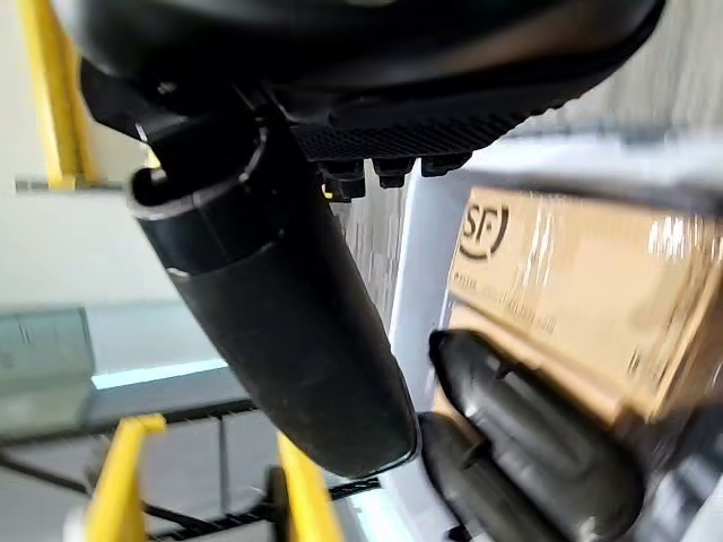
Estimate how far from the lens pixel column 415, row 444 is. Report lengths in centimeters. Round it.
9
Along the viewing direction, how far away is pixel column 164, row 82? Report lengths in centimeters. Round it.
5
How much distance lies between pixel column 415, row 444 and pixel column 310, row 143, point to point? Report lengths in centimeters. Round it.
8
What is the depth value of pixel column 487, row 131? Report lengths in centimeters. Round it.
7
